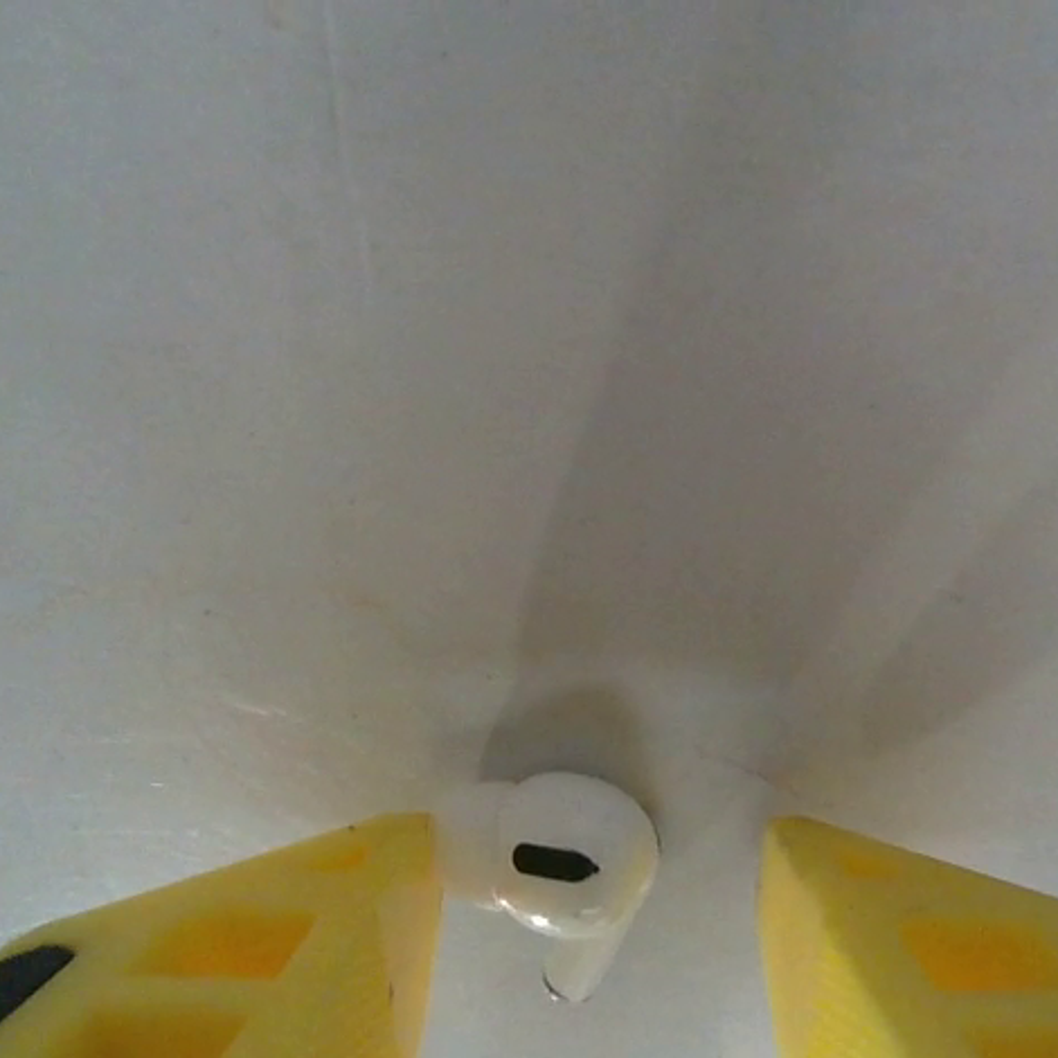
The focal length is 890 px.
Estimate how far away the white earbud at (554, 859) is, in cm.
8.5
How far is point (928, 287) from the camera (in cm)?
6.6
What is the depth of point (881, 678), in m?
0.08
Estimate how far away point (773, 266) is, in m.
0.07
